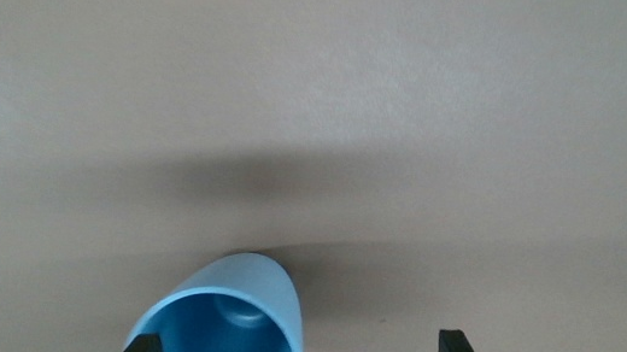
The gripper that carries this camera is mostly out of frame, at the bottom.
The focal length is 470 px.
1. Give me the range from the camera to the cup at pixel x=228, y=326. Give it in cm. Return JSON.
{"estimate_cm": 30.4}
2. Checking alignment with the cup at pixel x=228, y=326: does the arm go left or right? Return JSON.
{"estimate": "left"}
